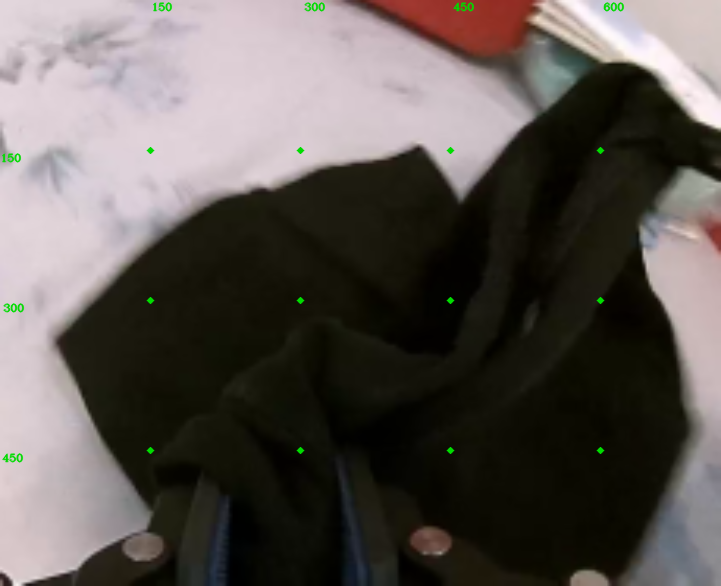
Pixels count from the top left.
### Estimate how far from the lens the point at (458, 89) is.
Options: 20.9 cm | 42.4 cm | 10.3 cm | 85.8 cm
42.4 cm

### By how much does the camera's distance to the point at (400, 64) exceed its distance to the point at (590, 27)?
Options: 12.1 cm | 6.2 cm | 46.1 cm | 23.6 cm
6.2 cm

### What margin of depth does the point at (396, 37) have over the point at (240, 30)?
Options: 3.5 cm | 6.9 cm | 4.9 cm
6.9 cm

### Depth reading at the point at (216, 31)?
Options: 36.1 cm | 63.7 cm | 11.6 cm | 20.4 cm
36.1 cm

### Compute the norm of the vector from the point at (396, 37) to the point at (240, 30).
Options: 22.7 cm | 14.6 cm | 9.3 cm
14.6 cm

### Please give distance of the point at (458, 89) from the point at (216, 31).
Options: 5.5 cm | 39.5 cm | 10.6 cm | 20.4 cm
20.4 cm

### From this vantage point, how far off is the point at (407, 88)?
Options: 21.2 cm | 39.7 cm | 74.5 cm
39.7 cm

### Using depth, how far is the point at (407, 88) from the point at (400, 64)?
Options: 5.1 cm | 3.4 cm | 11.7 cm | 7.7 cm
3.4 cm

